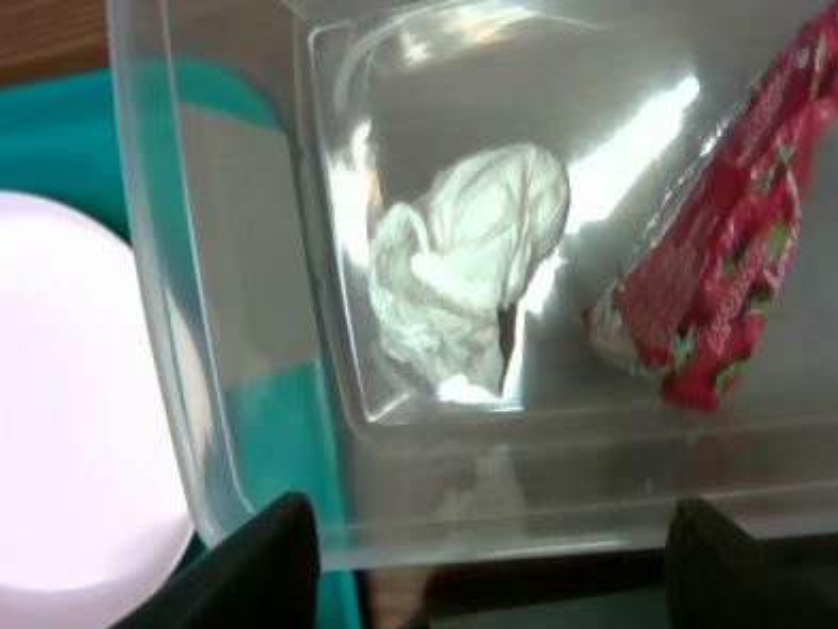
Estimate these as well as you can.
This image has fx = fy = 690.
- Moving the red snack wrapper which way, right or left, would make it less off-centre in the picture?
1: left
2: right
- 1
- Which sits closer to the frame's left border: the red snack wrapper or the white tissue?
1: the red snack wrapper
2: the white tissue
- 2
